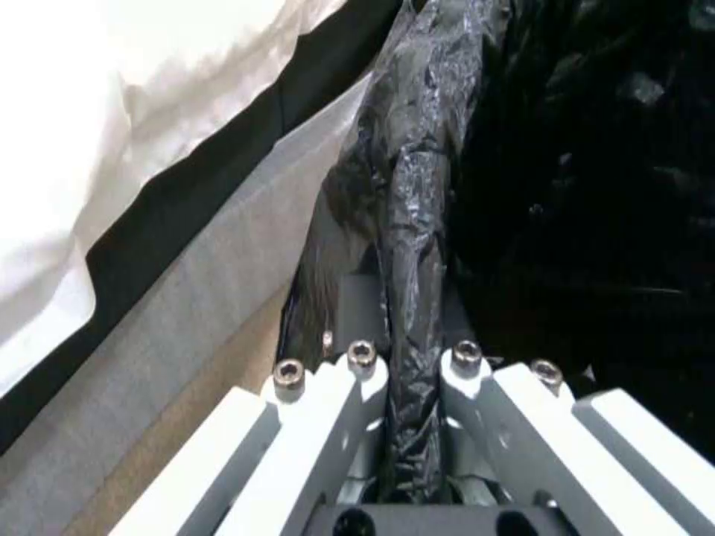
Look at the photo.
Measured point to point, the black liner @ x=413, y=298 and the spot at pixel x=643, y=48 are 15.3 cm apart.
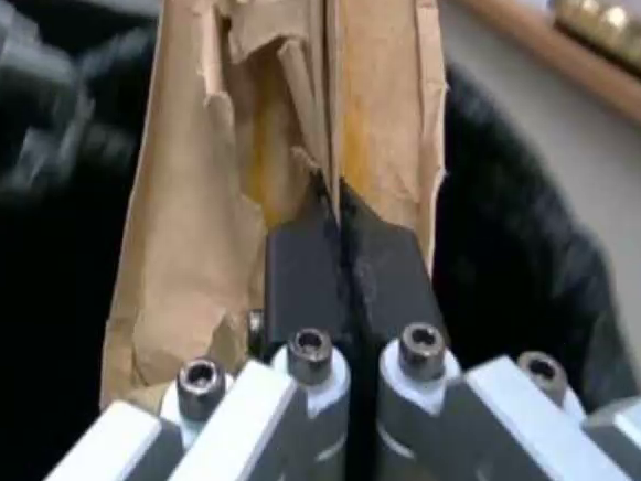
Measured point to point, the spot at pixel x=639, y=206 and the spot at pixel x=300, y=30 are 28.6 cm apart.
